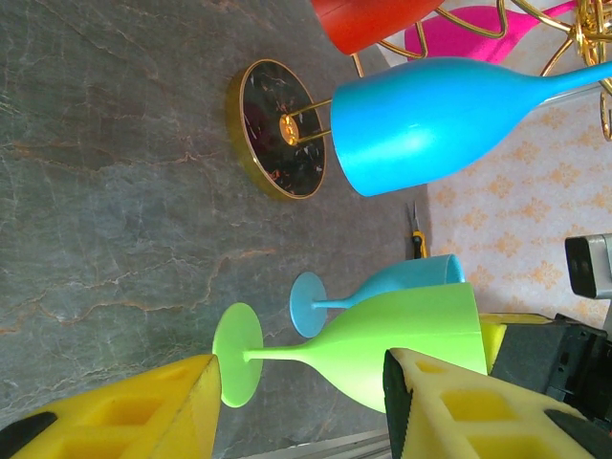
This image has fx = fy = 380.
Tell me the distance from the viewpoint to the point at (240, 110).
35.5cm
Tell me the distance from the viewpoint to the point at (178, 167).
31.1cm
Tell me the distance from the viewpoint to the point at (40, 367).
21.2cm
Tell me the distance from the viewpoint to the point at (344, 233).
53.5cm
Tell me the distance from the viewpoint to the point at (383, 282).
36.1cm
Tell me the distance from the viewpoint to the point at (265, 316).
37.3cm
